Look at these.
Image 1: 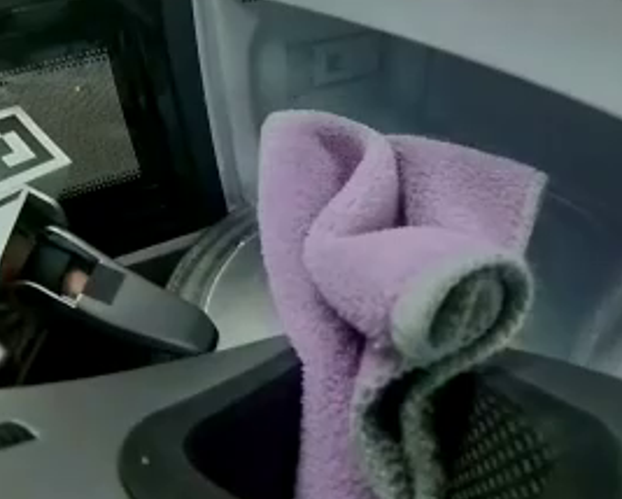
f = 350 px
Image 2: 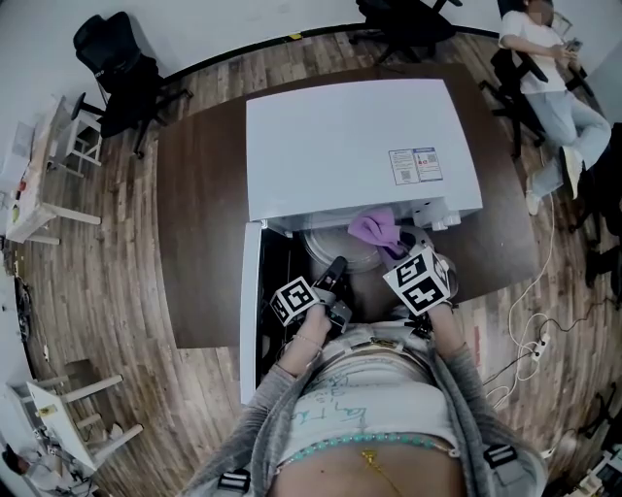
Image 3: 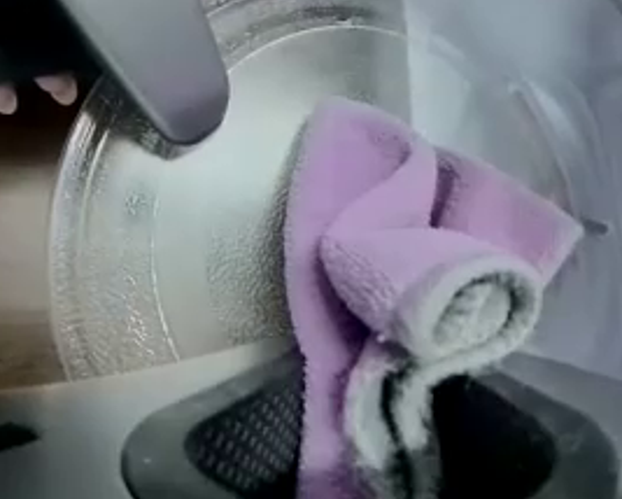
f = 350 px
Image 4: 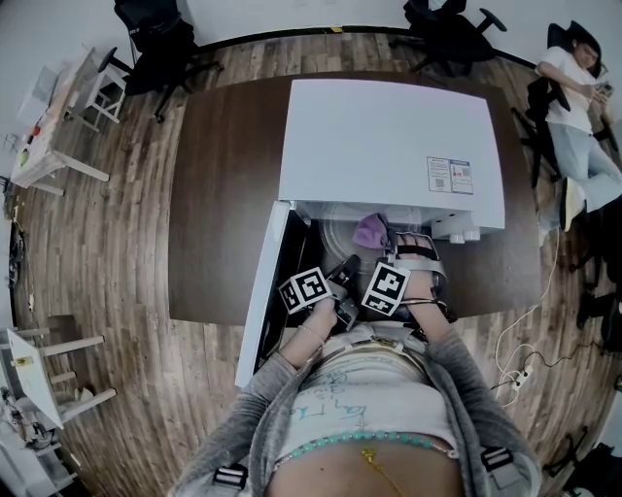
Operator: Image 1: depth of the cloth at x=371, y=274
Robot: About 7.4 centimetres.
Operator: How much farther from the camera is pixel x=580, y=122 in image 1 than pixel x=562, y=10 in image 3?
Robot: 8.0 centimetres.
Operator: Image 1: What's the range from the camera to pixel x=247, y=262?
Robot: About 27.0 centimetres.
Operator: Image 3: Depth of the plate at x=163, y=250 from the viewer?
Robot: About 11.6 centimetres.
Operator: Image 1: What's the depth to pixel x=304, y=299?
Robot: About 9.1 centimetres.
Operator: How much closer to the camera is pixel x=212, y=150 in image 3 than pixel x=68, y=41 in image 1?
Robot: 6.9 centimetres.
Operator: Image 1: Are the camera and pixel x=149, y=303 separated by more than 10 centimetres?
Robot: Yes.
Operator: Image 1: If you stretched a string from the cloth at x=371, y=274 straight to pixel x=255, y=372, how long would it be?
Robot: About 3.4 centimetres.
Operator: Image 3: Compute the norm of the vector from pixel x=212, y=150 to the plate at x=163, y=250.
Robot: About 3.7 centimetres.
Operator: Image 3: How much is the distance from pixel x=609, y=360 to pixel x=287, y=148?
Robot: About 28.7 centimetres.
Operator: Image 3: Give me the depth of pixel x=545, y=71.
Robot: About 22.0 centimetres.
